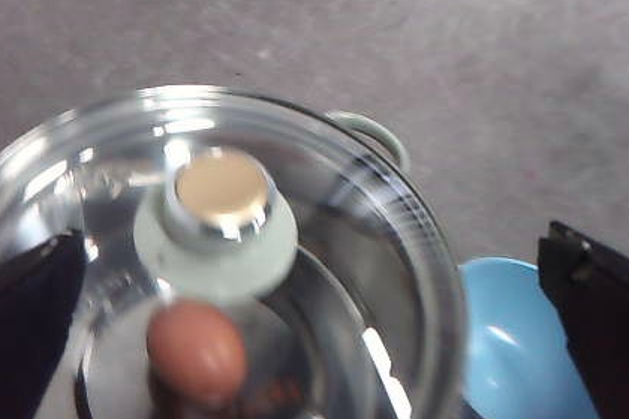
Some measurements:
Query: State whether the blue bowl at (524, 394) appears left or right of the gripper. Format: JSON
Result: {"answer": "right"}
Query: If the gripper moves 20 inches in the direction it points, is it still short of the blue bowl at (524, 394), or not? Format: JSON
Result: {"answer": false}
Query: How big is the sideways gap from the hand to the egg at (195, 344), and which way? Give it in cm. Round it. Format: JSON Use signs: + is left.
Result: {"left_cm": 6}
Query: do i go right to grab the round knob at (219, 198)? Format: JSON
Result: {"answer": false}
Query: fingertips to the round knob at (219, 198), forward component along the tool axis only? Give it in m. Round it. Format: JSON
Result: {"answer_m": 0.14}
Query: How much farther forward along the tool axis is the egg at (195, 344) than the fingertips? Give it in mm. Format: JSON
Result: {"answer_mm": 168}
